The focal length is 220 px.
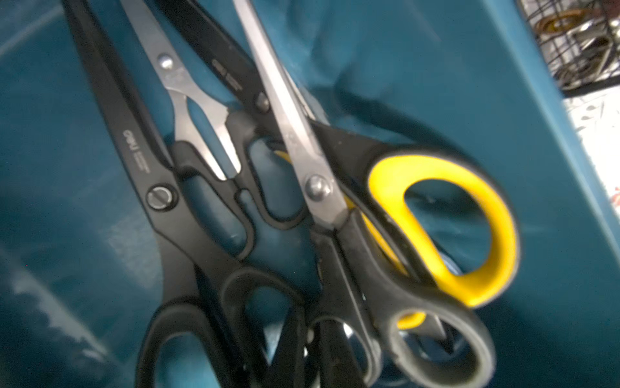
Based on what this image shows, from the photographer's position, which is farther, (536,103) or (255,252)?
(255,252)

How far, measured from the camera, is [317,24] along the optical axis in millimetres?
71

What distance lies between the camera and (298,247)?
0.094 m

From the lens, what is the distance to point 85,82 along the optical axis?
0.252 feet

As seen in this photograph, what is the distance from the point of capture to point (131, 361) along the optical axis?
0.085m

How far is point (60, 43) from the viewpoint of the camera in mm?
75

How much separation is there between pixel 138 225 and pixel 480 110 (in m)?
0.112

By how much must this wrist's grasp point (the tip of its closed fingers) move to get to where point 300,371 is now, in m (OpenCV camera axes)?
(-0.003, -0.003, -0.033)

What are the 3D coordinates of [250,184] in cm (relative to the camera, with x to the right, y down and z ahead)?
(-2.4, -0.3, 8.8)

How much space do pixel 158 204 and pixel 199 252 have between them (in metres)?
0.021

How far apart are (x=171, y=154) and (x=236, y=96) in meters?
0.032

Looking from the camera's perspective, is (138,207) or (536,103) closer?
(536,103)

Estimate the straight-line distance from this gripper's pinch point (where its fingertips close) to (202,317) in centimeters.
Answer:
4.3

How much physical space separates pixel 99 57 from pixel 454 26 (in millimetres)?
99

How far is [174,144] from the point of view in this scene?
0.082 meters

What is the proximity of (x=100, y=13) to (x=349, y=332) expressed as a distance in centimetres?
13.6

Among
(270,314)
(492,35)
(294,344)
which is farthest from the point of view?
(270,314)

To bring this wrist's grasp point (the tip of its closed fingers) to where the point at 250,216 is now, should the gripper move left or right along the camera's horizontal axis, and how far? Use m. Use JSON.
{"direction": "left", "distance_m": 0.025}

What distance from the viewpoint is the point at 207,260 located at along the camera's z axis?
0.264 feet

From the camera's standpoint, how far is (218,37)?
0.076 metres

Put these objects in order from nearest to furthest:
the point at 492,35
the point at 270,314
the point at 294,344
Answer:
the point at 492,35
the point at 294,344
the point at 270,314

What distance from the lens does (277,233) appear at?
0.302 ft

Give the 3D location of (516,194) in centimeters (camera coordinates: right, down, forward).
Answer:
(5.1, 0.0, 5.4)

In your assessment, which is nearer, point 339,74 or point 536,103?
point 536,103

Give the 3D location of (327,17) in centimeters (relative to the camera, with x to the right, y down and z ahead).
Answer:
(0.6, -5.1, 6.7)
